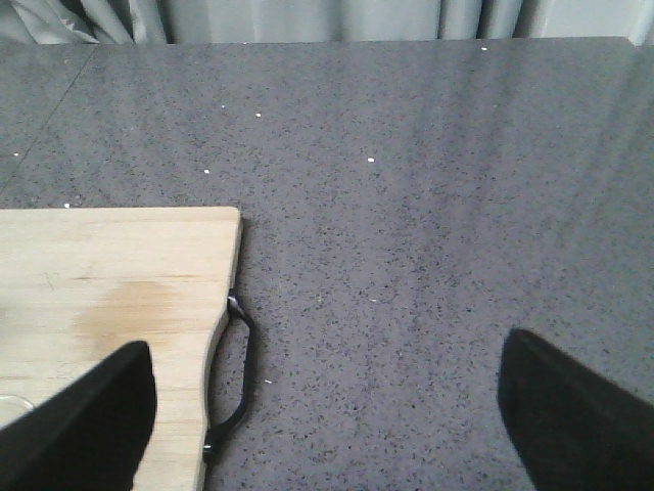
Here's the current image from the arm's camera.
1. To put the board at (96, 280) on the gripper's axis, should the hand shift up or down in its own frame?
down
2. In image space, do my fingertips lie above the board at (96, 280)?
no
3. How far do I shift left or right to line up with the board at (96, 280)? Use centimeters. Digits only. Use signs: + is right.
-16.0
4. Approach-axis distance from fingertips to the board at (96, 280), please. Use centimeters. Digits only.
21.9
